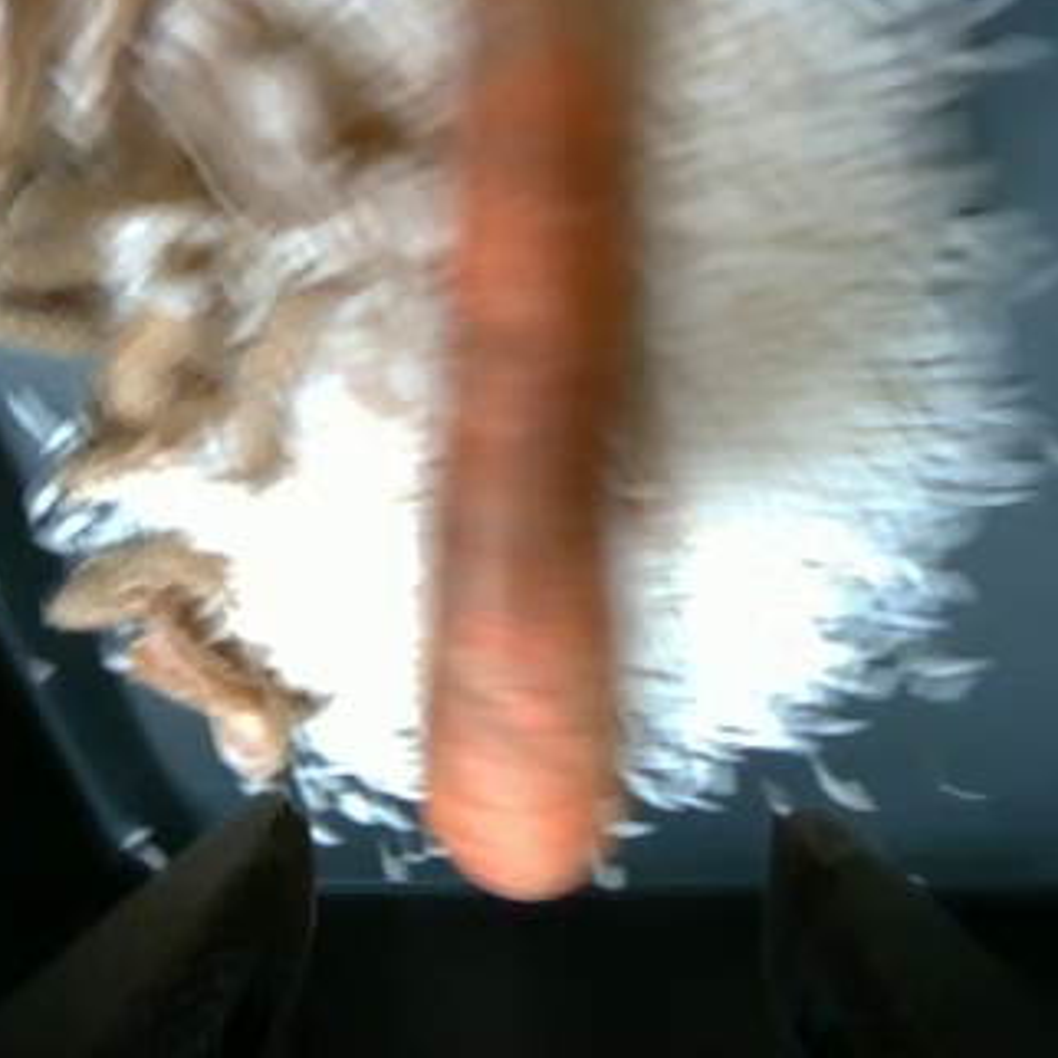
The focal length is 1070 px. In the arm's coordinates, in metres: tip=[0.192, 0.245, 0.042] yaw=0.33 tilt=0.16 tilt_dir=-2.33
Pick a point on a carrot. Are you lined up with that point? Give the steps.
Carrot: at (533, 280)
Where the gripper would land: (570, 652)
Error right in the picture: about -0.005 m
Error up in the picture: about 0.042 m
Picture right, in the arm's axes = (cos(yaw), sin(yaw)) = (cos(0.33), sin(0.33)) = (0.946, 0.324)
Picture up, in the arm's axes = (-sin(yaw), cos(yaw)) = (-0.324, 0.946)
Move = error right * picture right + error up * picture up = -0.005 * (0.946, 0.324) + 0.042 * (-0.324, 0.946) = (-0.018, 0.038) m
Target = tip + move = (0.192, 0.245) + (-0.018, 0.038) = (0.174, 0.283) m
Distance to move = sqrt((-0.018)^2 + 0.038^2) = 0.042 m
Lined up (within 0.02 m)? 0.042 >= 0.02, so no
